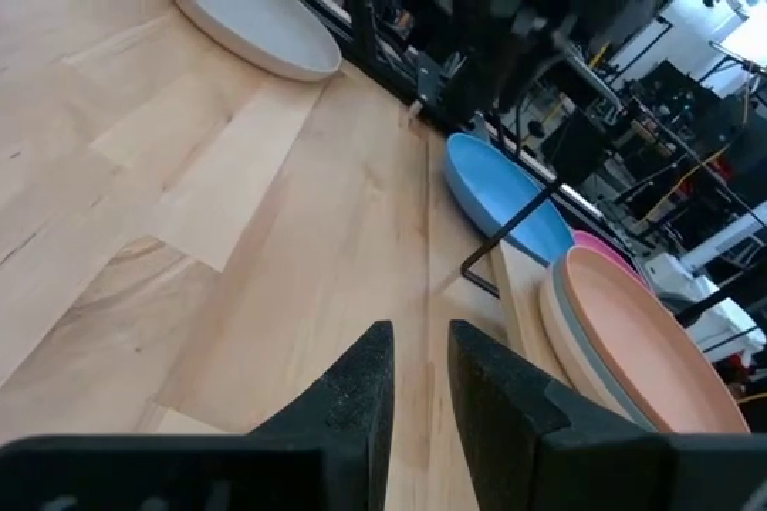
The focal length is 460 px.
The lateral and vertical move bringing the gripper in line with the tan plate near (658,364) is 198mm to the right and 140mm down.
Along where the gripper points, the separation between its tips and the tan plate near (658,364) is 200mm.
